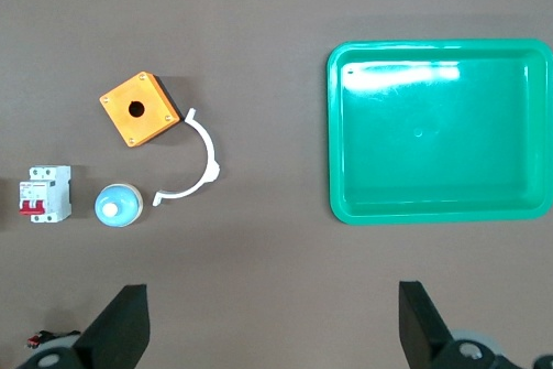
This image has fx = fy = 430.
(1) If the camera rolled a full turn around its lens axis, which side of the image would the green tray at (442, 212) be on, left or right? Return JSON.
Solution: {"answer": "right"}
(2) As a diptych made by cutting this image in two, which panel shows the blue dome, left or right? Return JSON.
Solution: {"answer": "left"}
